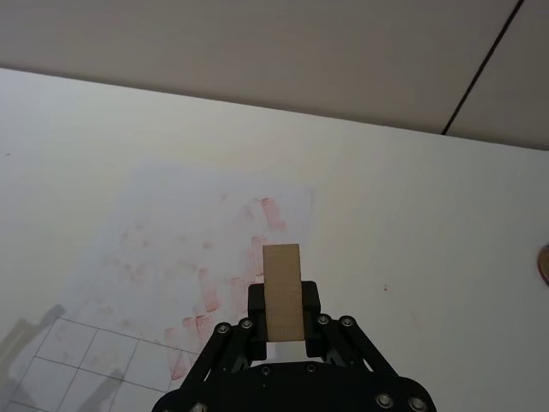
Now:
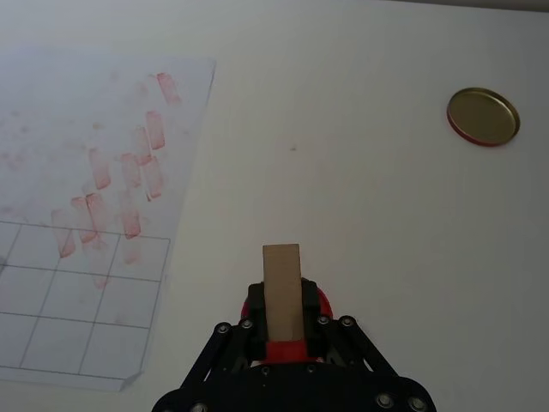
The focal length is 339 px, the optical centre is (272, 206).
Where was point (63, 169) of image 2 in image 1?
[177, 287]
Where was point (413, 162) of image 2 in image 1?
[506, 315]
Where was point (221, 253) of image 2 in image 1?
hidden
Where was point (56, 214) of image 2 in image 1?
[169, 332]
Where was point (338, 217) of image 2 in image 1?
[433, 368]
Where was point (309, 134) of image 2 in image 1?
[402, 274]
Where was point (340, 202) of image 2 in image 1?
[434, 352]
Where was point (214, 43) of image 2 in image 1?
[314, 172]
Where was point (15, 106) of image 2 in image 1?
[138, 219]
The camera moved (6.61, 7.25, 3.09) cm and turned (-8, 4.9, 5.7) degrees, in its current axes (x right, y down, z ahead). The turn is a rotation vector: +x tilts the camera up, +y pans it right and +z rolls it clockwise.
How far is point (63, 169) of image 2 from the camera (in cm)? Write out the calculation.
Match in image 1: (177, 287)
Lens distortion: small
With the camera's turn undone = (177, 287) rotated by (8, -4.9, -5.7) degrees = (154, 250)
Disparity in x = 154 - 63 = 91 px
Pixels from centre = 154 - 272 = -118 px
Depth = (focal length × move right - pixels from centre × move ahead) / disparity = (339 × 6.61 - (-118) × 3.09) / 91 = (2240.79 - (-364.62)) / 91 = 2605.41 / 91 = 28.6 cm
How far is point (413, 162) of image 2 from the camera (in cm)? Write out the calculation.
Match in image 1: (506, 315)
Lens distortion: small
With the camera's turn undone = (506, 315) rotated by (8, -4.9, -5.7) degrees = (466, 240)
Disparity in y = 240 - 162 = 78 px
Pixels from centre = 240 - 206 = 34 px
Depth = (focal length × move down - pixels from centre × move ahead) / disparity = (339 × 7.25 - 34 × 3.09) / 78 = (2457.75 - 105.06) / 78 = 2352.69 / 78 = 30.2 cm
